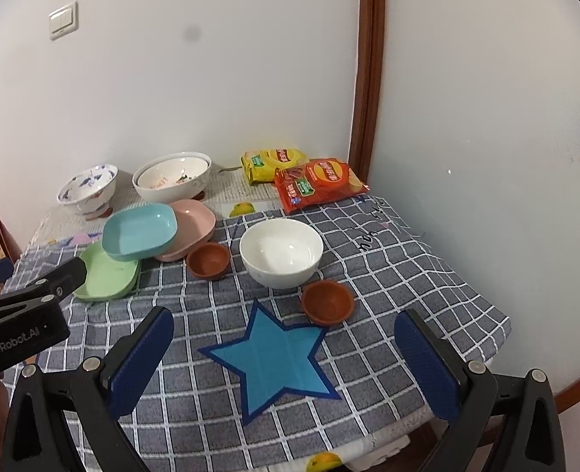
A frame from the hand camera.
1. In terms of distance to the camera, which is greater: the tabletop at (426, 268) or the point at (342, 17)?
the point at (342, 17)
2. Tell me the distance from the viewpoint to the white bowl at (281, 252).
about 420mm
3. what depth is the point at (447, 291) at
about 374mm
4. Please tell me the depth of the point at (209, 263) as seen from the camera.
about 410mm
